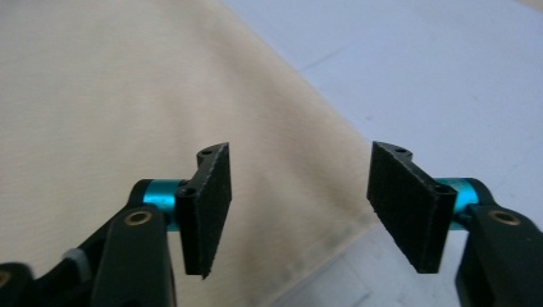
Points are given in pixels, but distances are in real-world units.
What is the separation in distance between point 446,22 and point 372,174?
0.191 metres

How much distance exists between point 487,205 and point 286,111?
126 millimetres

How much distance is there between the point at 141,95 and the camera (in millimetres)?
191

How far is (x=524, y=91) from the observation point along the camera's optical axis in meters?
0.185

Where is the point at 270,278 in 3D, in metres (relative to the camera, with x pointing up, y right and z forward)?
(-0.059, 0.000, 0.131)

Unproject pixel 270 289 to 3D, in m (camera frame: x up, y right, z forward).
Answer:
(-0.063, 0.000, 0.129)

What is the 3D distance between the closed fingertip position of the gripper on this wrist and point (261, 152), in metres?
0.055

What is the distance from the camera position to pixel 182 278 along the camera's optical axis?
130mm

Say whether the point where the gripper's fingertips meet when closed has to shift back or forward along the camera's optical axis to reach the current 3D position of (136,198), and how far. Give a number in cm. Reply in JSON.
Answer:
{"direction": "back", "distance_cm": 3.5}

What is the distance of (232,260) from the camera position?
134 millimetres

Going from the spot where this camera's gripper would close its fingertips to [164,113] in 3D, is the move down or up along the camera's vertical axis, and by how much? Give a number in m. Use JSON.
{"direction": "up", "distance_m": 0.033}

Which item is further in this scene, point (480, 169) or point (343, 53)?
point (343, 53)

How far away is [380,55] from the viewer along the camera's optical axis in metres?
0.206

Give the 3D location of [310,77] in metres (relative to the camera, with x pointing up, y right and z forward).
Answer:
(0.053, 0.028, 0.195)

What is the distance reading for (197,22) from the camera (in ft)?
0.761

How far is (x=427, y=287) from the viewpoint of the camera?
12.8 centimetres

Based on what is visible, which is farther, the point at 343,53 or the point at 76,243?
the point at 343,53

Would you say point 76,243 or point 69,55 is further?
point 69,55

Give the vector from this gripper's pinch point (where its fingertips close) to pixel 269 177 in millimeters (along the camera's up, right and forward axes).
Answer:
(-7, -10, 44)

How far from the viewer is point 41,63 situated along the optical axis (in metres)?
0.212

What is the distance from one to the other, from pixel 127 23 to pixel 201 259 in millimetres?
236

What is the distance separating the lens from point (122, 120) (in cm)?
18.0

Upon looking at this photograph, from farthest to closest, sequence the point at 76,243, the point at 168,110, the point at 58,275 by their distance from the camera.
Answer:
1. the point at 168,110
2. the point at 76,243
3. the point at 58,275

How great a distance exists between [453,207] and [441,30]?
0.681 ft

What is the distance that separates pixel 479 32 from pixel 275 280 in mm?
240

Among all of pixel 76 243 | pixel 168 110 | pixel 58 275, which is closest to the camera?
pixel 58 275

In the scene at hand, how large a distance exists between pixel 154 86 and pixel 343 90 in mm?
131
